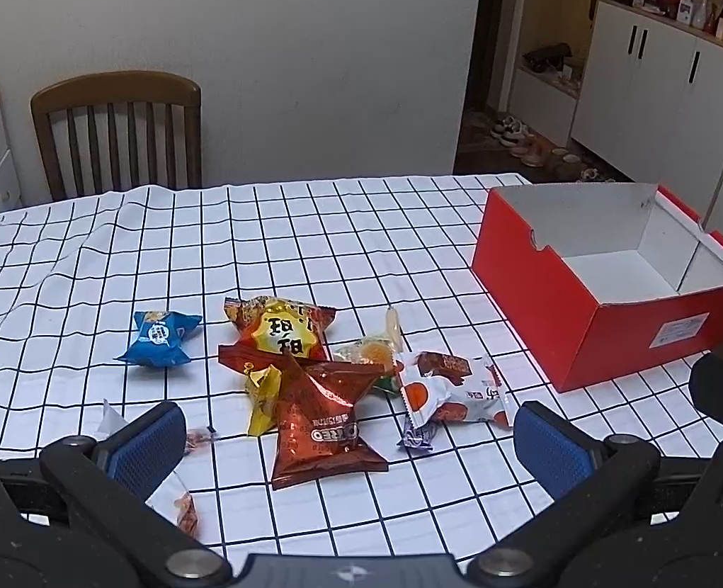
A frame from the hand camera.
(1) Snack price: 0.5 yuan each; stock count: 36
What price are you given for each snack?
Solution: Each snack is listed at 0.5 yuan.
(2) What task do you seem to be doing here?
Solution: Probably packing snacks into a box
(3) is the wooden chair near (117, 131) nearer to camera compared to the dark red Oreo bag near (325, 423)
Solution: no
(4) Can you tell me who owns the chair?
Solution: No, the photo doesn't show that
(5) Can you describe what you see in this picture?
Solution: Several wrapped snacks lie on a table with a black-and-white checked cloth, next to an open red box, with a wooden chair and white cabinets behind and your gripper in front.
